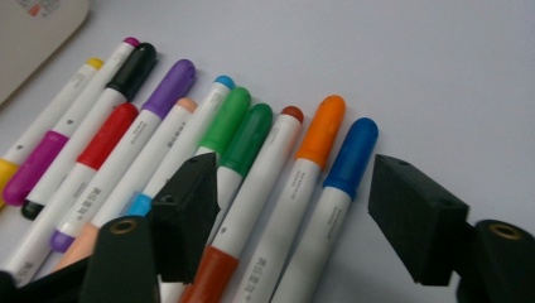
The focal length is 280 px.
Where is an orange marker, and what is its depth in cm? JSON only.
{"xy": [303, 176], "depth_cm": 14.3}
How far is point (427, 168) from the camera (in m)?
0.150
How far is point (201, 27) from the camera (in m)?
0.224
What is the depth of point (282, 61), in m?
0.197
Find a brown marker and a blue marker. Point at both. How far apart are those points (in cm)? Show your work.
Brown marker: at (249, 208), depth ≈ 14.0 cm
Blue marker: at (338, 183), depth ≈ 13.8 cm
Offset in the image plane ≈ 4.7 cm
Depth offset = 14.0 - 13.8 = 0.2 cm
Distance = sqrt(offset in the image plane^2 + depth offset^2) = sqrt(4.7^2 + 0.2^2) = 4.7 cm
